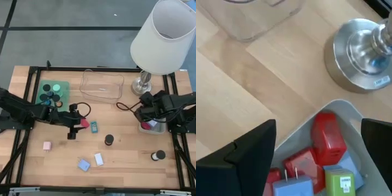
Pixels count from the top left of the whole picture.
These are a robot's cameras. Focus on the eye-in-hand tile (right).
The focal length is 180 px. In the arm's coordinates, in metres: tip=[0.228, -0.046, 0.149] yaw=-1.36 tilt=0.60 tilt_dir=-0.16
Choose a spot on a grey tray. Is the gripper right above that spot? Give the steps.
Grey tray: at (345, 109)
Where the gripper would land: (284, 129)
Gap right in the image: about 0.067 m
Gap up in the image: about 0.026 m
Image right, in the arm's axes = (cos(yaw), sin(yaw)) = (cos(-1.36), sin(-1.36)) = (0.209, -0.978)
Image up, in the arm's axes = (-sin(yaw), cos(yaw)) = (0.978, 0.209)
Move = gap right * image right + gap up * image up = 0.067 * (0.209, -0.978) + 0.026 * (0.978, 0.209) = (0.039, -0.060) m
Target = tip + move = (0.228, -0.046) + (0.039, -0.060) = (0.267, -0.106) m
Distance to move = sqrt(0.039^2 + (-0.060)^2) = 0.072 m
Lined up (within 0.02 m)? 0.072 >= 0.02, so no
